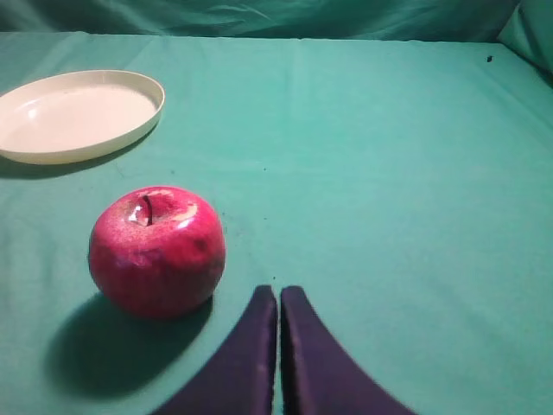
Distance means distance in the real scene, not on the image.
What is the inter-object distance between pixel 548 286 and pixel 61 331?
0.325 metres

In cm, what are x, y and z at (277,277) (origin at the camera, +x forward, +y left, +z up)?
(28.9, -0.2, -5.3)

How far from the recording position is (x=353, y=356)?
0.252 meters

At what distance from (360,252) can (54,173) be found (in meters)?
0.253

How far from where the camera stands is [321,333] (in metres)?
0.092

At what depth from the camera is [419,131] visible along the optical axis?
0.461m

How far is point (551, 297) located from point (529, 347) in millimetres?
53

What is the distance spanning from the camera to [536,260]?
330 mm

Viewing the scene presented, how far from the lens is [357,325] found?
0.268m

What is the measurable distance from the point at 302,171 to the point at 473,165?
0.570 feet

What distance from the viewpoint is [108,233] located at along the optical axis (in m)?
0.222

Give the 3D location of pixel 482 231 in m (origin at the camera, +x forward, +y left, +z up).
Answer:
(0.349, -0.168, -0.025)

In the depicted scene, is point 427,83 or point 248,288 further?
point 427,83

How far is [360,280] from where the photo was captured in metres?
0.296

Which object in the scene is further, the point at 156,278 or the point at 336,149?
the point at 336,149

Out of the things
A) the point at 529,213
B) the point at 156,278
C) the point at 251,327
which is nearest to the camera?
the point at 251,327

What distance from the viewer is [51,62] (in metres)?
0.554

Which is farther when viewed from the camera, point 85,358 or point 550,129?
point 550,129

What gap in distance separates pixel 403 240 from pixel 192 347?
6.99 inches

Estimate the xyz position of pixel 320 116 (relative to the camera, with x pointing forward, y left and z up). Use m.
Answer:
(0.467, -0.050, 0.092)

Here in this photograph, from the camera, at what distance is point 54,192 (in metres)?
0.332

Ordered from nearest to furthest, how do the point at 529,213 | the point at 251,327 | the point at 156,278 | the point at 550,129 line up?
the point at 251,327 < the point at 156,278 < the point at 529,213 < the point at 550,129

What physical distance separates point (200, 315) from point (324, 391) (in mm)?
203
